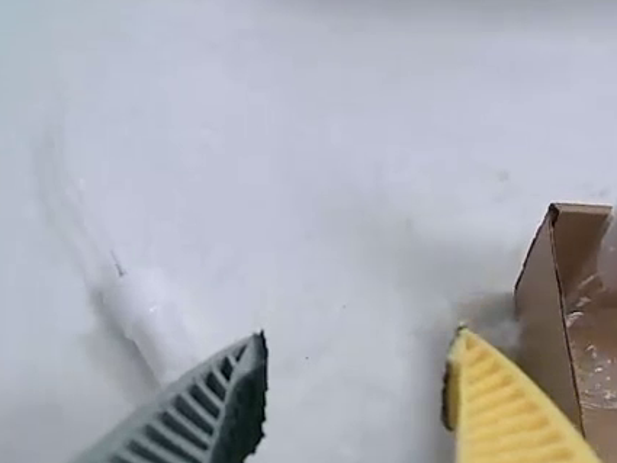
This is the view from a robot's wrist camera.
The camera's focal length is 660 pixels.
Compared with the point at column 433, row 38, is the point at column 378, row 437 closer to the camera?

yes

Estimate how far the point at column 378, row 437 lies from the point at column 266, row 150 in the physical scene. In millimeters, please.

146 millimetres

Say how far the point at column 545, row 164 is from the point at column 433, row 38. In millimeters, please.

100 millimetres

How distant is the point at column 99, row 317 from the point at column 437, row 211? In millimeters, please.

156 millimetres

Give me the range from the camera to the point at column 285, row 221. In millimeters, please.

298 millimetres

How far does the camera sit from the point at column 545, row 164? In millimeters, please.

324 millimetres

